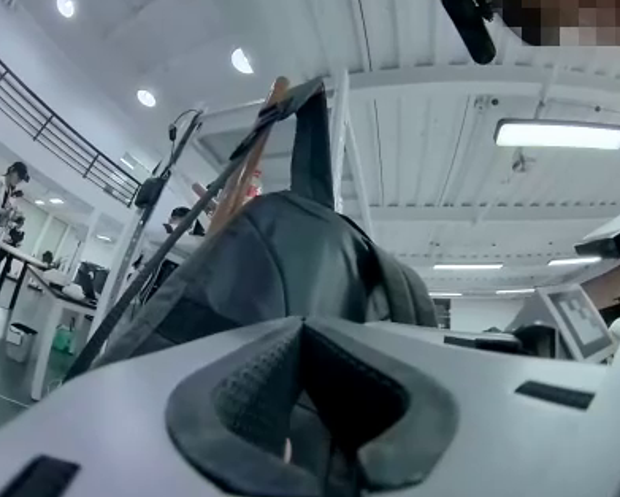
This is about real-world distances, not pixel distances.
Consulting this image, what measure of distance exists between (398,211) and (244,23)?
2744 mm

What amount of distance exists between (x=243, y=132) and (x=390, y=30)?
119.1cm

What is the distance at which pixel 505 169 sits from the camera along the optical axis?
2009 mm

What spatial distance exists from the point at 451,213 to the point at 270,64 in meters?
2.766

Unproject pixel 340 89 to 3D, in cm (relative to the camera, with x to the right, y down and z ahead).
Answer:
(8.6, -43.0, 56.2)

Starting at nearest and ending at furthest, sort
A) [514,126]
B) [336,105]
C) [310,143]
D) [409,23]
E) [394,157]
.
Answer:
[310,143] → [336,105] → [409,23] → [514,126] → [394,157]

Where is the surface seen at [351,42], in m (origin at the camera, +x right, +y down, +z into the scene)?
(0.274, -1.277, 1.155)

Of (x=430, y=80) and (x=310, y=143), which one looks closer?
(x=310, y=143)

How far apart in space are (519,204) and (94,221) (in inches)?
294.00

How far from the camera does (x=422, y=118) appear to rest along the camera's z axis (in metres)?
1.662

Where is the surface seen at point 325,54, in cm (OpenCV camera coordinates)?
(11.6, -126.8, 126.7)

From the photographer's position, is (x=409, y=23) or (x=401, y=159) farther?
(x=401, y=159)

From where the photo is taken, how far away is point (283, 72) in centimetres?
119.0

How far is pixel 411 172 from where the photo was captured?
7.785ft

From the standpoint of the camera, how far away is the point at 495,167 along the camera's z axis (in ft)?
6.628

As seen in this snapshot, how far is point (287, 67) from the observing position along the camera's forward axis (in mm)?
1168

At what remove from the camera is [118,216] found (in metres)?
4.664

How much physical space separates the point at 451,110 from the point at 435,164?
70.4cm

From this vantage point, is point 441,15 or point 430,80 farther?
point 430,80

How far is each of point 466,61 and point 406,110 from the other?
23.05 inches

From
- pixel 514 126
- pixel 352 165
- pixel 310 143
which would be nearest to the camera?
pixel 310 143

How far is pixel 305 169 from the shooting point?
345 mm

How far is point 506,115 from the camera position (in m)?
1.406
